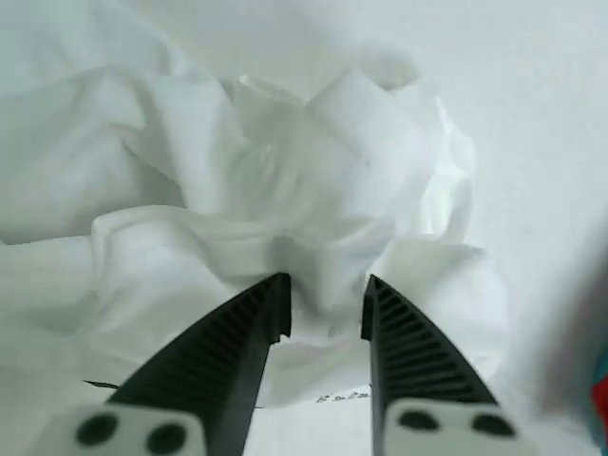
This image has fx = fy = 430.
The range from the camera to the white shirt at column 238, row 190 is 155 mm.
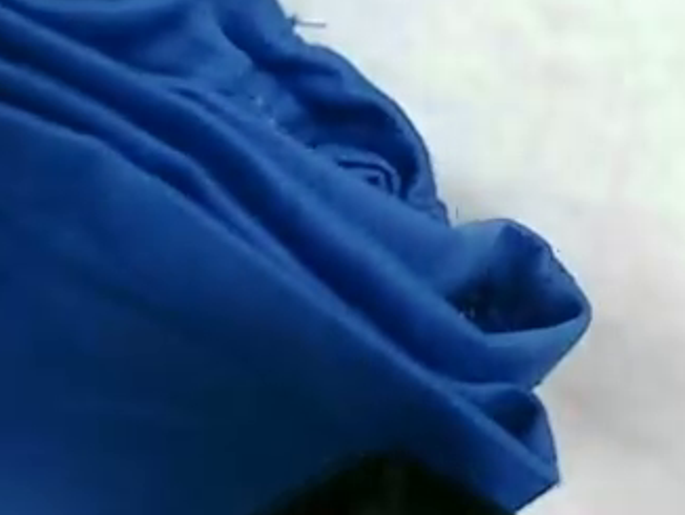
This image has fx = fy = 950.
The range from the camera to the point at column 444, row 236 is 137 mm.
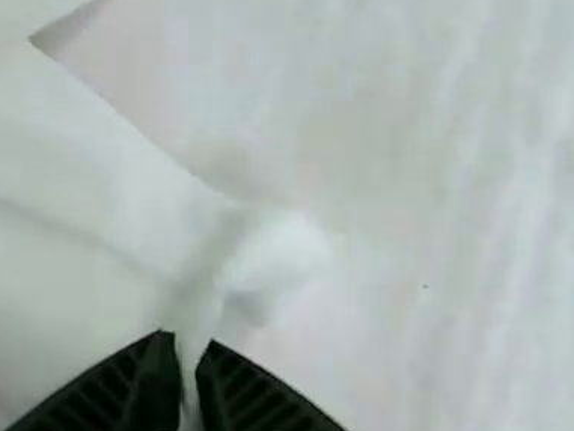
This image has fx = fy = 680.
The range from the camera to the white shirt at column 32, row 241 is 147 mm.
